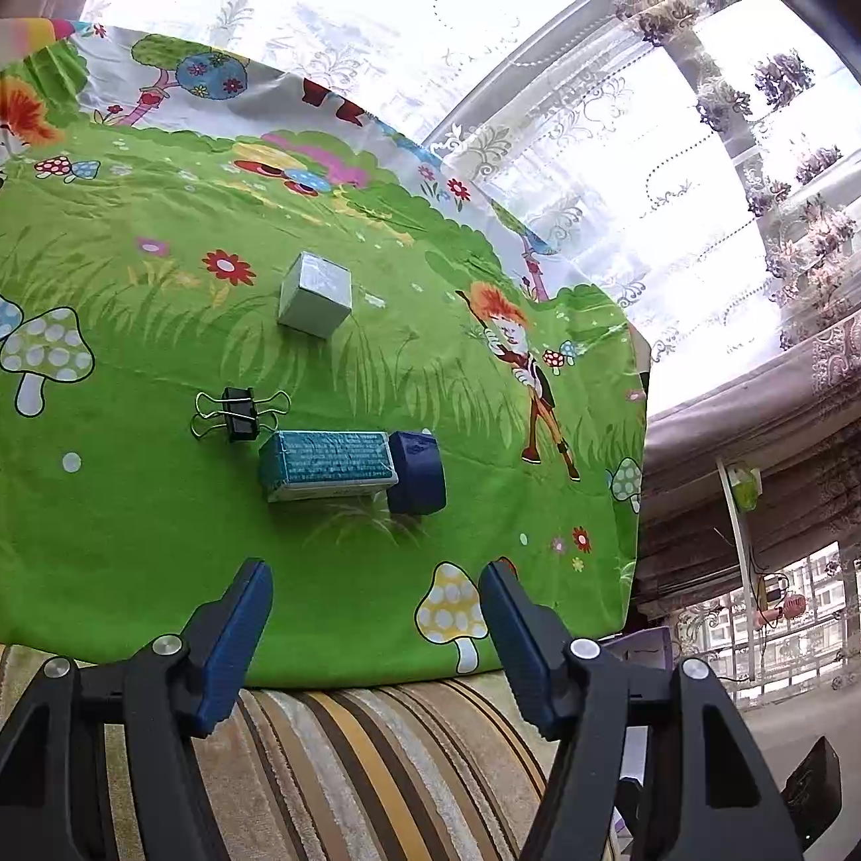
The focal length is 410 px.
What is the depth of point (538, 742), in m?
0.178
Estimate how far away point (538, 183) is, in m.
0.528
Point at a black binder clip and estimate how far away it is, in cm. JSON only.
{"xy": [240, 410], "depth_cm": 19.8}
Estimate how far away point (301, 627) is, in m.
0.189
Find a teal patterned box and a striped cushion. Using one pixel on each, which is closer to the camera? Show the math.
Teal patterned box: pixel (302, 464), depth ≈ 19.5 cm
Striped cushion: pixel (431, 769), depth ≈ 14.1 cm
Comparison: 14.1 < 19.5
Closer: striped cushion
